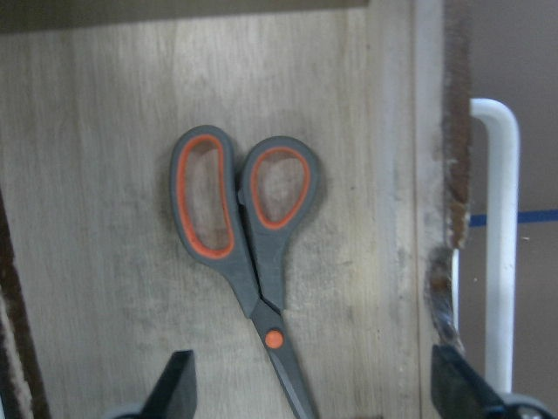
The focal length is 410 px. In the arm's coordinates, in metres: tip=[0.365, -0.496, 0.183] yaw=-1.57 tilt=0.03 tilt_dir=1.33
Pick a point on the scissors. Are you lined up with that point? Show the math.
Scissors: pixel (248, 264)
Going straight down, the gripper lands at: (306, 302)
Error right in the image ≈ -0.030 m
Error up in the image ≈ 0.025 m
Image right, in the arm's axes = (cos(yaw), sin(yaw)) = (cos(-1.57), sin(-1.57)) = (0.001, -1.000)
Image up, in the arm's axes = (-sin(yaw), cos(yaw)) = (1.000, 0.001)
Move = error right × image right + error up × image up = -0.030 × (0.001, -1.000) + 0.025 × (1.000, 0.001) = (0.025, 0.030) m
Target = tip + move = (0.365, -0.496) + (0.025, 0.030) = (0.390, -0.466) m
Distance to move = √(0.025² + 0.030²) = 0.039 m
Lined up (within 0.02 m)? 0.039 ≥ 0.02, so no
